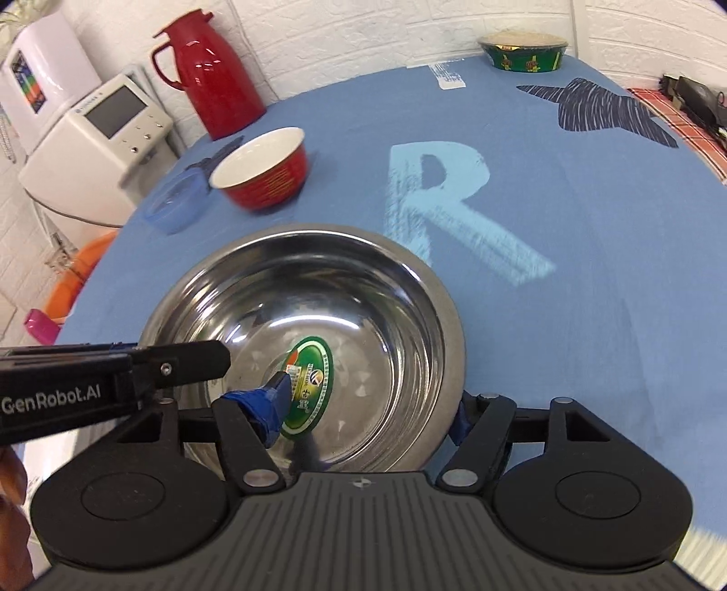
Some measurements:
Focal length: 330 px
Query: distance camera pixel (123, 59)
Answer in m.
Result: Roughly 0.524m from the viewpoint.
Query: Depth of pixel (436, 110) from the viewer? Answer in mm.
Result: Depth: 382mm.
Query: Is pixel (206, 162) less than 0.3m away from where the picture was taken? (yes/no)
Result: No.
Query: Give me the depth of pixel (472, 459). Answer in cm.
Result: That's 6.0cm.
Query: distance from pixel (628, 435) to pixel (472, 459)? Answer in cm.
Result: It's about 13.2cm.
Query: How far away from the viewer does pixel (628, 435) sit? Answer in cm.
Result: Roughly 12.1cm.
